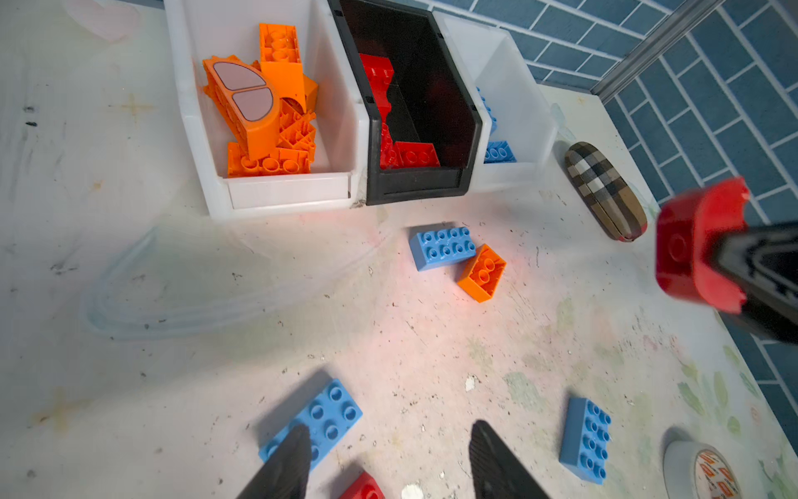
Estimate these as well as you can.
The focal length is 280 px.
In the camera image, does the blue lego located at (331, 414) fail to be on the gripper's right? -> yes
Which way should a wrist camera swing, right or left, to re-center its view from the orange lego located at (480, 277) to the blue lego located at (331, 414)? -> left
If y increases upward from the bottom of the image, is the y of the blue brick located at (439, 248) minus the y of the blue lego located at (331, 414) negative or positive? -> positive
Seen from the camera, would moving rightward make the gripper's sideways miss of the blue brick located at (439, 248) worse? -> no
